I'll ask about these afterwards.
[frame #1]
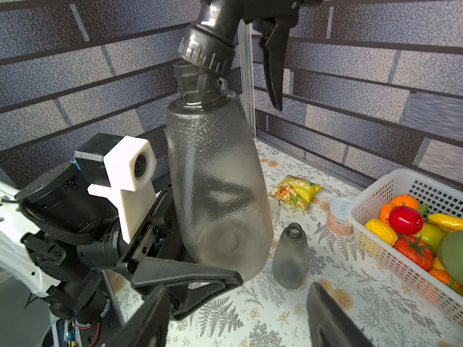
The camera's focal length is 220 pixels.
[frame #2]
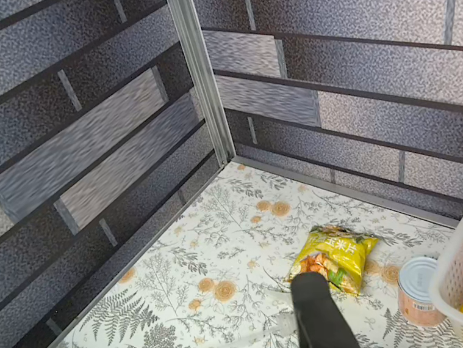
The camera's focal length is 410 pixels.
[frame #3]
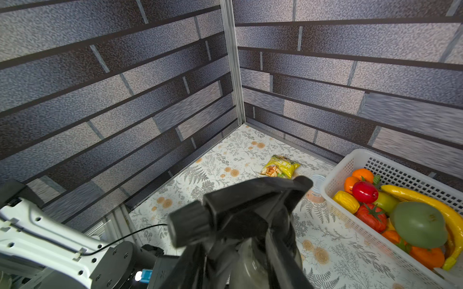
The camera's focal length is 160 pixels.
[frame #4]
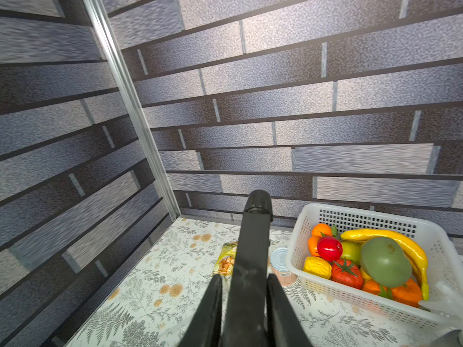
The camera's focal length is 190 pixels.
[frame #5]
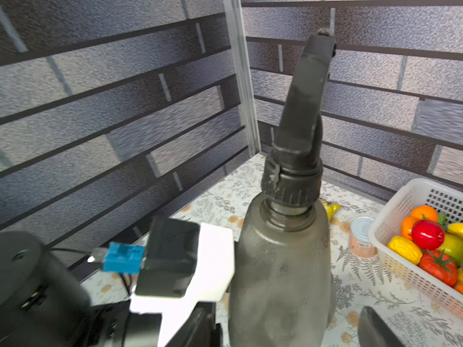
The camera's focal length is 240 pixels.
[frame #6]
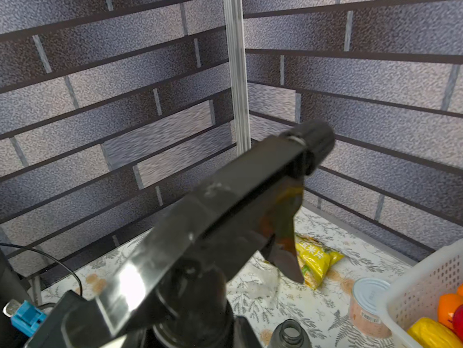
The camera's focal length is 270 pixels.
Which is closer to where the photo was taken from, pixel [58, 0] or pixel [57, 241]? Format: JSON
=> {"value": "pixel [58, 0]"}
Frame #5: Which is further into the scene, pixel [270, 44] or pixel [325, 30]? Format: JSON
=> {"value": "pixel [270, 44]"}
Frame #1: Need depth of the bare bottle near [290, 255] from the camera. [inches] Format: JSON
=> {"value_in": 17.1}
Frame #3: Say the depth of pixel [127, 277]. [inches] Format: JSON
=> {"value_in": 7.8}
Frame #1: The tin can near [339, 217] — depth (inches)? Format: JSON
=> {"value_in": 21.7}
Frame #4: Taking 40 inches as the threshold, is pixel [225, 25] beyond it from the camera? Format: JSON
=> {"value": false}
